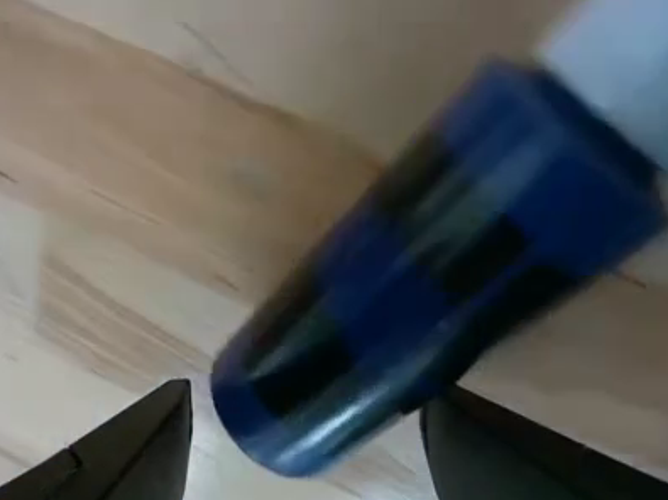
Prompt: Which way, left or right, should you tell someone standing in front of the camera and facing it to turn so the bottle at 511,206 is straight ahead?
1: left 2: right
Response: 1: left

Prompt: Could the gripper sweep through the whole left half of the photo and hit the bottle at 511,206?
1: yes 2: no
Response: 2: no

